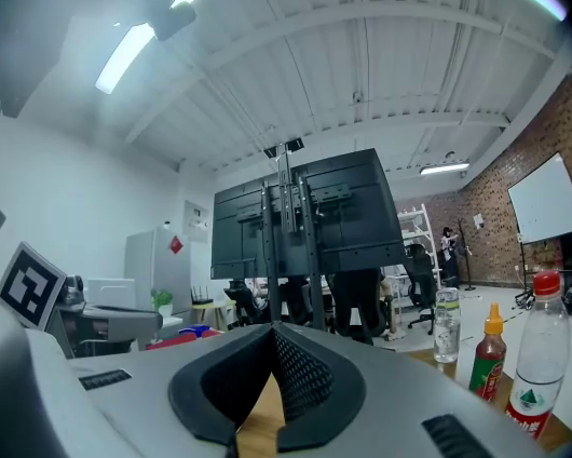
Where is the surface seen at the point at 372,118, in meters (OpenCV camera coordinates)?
(1.330, -1.691, 2.129)

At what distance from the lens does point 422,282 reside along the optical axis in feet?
6.039

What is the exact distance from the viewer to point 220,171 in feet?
9.687

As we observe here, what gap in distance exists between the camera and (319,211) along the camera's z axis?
941 mm

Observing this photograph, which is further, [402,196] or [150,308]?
[402,196]

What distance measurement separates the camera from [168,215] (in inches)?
84.50

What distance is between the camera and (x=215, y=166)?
2.882m

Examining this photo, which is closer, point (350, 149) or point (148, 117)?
point (148, 117)

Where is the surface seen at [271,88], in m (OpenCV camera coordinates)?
(-0.147, -1.681, 1.637)

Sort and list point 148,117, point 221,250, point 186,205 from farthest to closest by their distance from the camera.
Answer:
point 186,205, point 148,117, point 221,250

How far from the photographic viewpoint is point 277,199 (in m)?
0.977

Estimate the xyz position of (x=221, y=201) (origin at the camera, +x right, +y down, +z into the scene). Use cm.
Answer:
(-52.5, -23.2, 128.6)

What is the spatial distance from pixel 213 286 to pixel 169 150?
93.44 inches

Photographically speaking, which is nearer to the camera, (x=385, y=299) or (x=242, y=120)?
(x=385, y=299)

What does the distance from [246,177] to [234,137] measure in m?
1.075

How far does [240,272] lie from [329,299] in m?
2.015

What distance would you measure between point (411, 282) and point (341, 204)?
2.135 metres

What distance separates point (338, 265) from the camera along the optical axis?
32.09 inches

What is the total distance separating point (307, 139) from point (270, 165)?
2.915 ft

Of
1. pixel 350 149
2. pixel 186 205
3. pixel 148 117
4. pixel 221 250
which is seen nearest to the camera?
pixel 221 250

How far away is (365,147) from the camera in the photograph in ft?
9.138

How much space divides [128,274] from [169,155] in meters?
2.030

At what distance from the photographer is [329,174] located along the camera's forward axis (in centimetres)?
100.1
